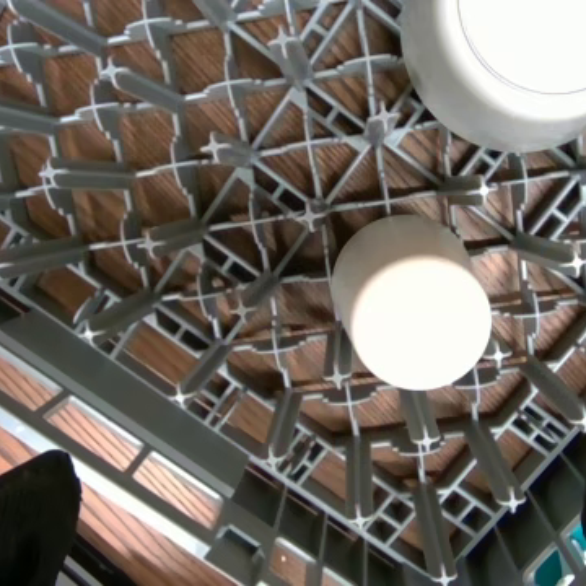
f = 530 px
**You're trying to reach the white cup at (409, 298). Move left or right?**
The white cup at (409, 298)? right.

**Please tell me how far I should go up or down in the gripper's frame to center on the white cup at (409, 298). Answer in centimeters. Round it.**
It's 2 cm down in the gripper's frame.

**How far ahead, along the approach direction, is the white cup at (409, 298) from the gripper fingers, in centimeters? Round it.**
12 cm from the fingertips.

